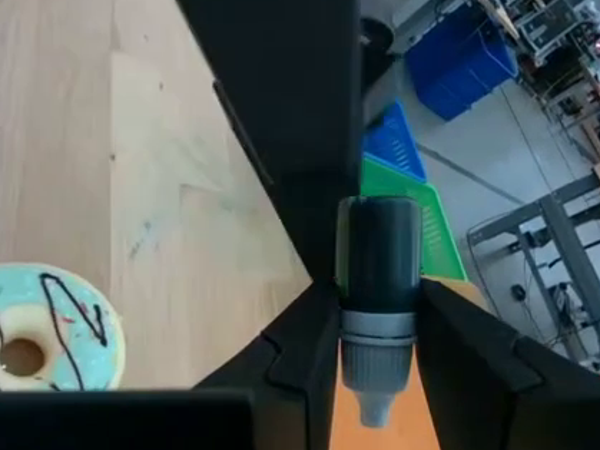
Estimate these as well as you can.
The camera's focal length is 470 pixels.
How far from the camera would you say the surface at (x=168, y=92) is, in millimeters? 354 mm, roughly.
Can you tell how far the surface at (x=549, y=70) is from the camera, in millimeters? 5386 mm or so.
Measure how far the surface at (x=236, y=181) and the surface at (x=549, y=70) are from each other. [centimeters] roughly 617.2 cm
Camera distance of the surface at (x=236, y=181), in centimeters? It's about 36.2 cm away.
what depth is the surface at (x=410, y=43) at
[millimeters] 3196 mm.
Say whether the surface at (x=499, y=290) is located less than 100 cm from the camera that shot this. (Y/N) N.
